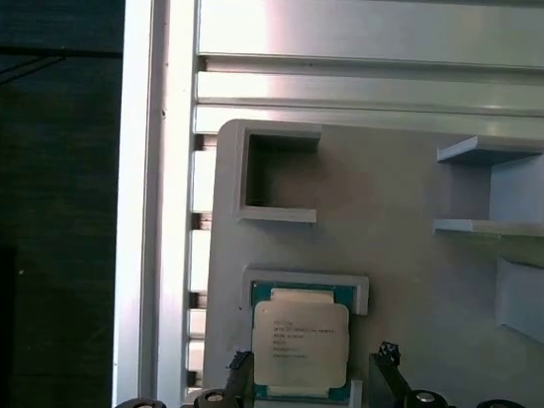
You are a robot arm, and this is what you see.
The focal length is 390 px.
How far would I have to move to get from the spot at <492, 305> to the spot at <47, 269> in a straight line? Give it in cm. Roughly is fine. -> approx. 112 cm
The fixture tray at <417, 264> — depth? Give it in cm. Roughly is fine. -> approx. 19 cm
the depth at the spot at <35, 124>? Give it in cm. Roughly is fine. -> approx. 106 cm
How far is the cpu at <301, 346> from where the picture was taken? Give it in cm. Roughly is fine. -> approx. 17 cm
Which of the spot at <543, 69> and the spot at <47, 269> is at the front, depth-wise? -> the spot at <543, 69>
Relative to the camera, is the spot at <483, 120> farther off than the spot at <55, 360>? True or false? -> false
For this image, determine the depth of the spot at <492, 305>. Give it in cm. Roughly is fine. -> approx. 19 cm
